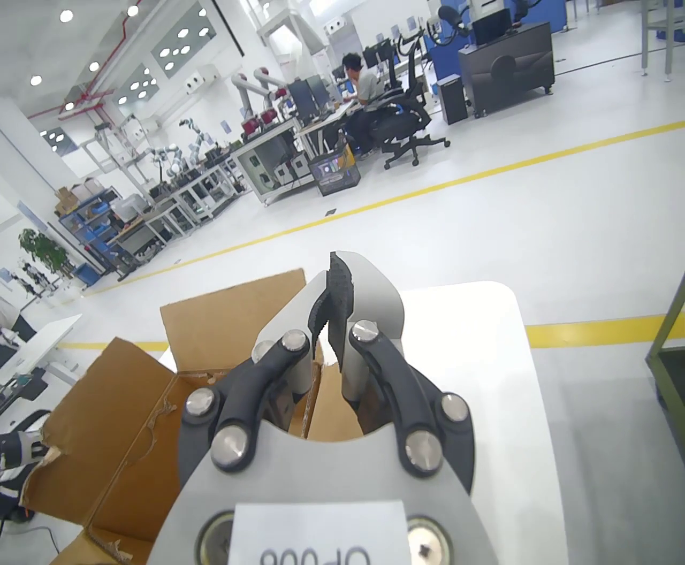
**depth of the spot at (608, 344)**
79.2 cm or so.

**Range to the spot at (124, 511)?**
The depth is 32.4 cm.

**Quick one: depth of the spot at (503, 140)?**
Roughly 218.1 cm.

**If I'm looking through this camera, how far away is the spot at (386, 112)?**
It's 309.4 cm away.

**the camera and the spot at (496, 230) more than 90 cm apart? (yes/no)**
yes

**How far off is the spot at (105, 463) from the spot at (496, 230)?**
The distance is about 173.8 cm.

